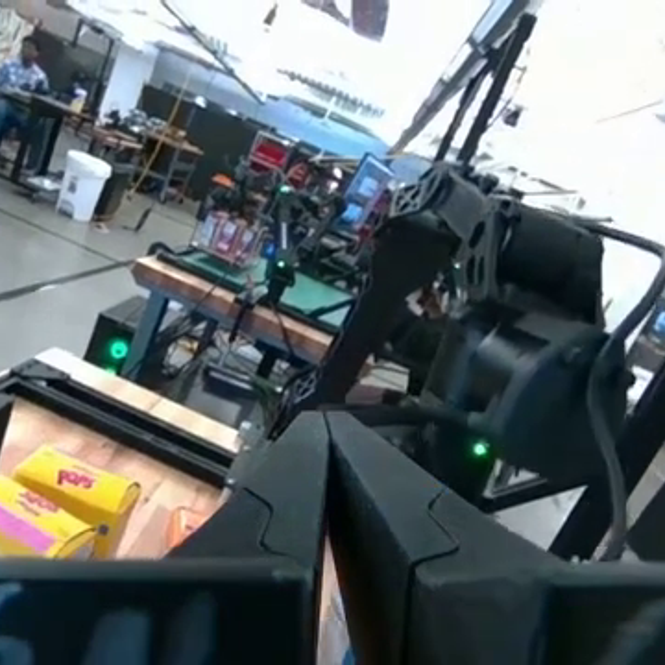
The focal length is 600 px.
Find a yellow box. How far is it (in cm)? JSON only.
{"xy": [96, 495], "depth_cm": 37.3}
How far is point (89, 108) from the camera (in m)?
5.430
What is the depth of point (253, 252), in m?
2.282
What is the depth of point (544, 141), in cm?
470.0
